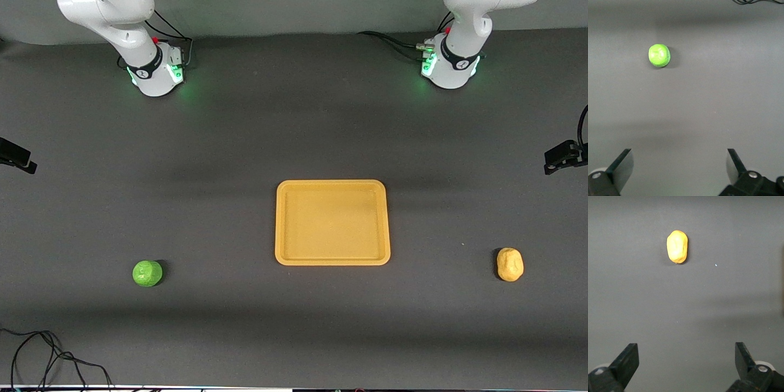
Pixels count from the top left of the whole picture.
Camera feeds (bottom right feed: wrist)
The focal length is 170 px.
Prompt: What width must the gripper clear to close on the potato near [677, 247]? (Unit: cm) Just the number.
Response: 6

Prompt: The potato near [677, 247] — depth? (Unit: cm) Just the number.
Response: 47

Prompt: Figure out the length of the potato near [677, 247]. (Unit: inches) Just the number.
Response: 4

